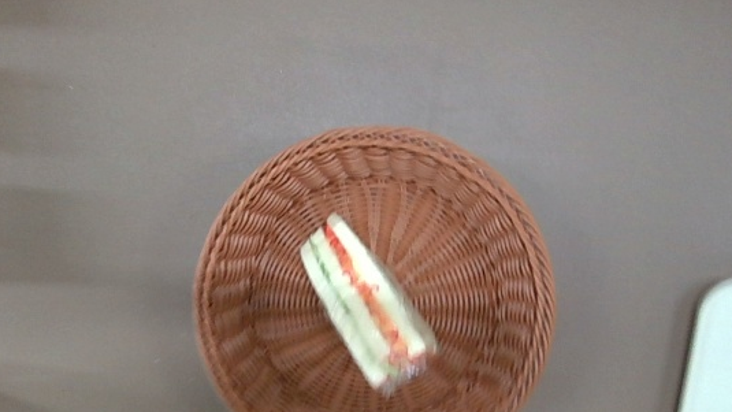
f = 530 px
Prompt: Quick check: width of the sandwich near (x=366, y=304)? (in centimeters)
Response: 5.4

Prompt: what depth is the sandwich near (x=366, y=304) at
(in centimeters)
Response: 38.5

